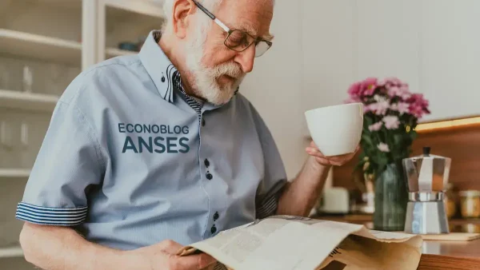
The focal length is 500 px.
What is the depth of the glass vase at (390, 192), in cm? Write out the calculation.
Edge pixels: (393, 162), (390, 231)
Actual span ≈ 18.8 cm
Span in pixels = √((393 - 390)² + (231 - 162)²) = 69 px
Distance = focal length × actual span / span in pixels = 500 × 18.8 / 69 = 136.2 cm
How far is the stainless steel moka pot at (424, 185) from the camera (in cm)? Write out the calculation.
Edge pixels: (427, 146), (427, 234)
Actual span ≈ 20.9 cm
Span in pixels = 234 - 146 = 88 px
Distance = focal length × actual span / span in pixels = 500 × 20.9 / 88 = 118.8 cm
